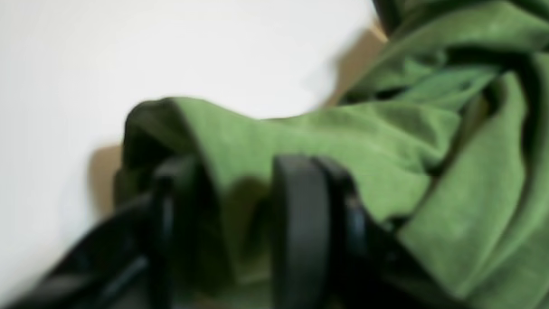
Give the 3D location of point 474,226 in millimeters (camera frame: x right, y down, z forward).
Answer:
(52, 19, 131)

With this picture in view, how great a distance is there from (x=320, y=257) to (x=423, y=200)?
6.0cm

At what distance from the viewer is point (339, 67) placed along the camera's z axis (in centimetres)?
21.8

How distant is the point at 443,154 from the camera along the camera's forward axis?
151 millimetres

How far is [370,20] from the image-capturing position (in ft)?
0.767

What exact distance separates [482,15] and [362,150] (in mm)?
65

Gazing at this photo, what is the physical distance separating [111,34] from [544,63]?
0.147 meters

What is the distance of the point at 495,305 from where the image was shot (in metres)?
0.136

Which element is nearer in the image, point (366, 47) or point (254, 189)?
point (254, 189)

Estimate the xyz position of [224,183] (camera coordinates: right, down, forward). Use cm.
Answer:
(-1.2, 0.7, 11.4)

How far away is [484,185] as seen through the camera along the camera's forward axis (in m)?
0.136

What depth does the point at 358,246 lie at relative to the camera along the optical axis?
8.5cm

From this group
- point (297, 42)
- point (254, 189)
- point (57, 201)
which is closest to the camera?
point (254, 189)

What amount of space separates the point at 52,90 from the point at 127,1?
0.049 m

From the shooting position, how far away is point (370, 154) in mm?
138

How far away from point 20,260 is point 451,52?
15.3 cm

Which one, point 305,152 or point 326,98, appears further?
point 326,98

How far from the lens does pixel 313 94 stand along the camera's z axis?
0.682ft

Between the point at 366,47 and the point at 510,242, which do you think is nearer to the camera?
the point at 510,242

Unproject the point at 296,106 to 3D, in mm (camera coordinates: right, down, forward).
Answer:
(8, -19, 203)

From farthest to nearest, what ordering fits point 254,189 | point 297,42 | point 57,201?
point 297,42
point 57,201
point 254,189

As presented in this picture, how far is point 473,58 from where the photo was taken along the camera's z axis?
0.557 feet

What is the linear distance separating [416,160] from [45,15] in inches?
5.52
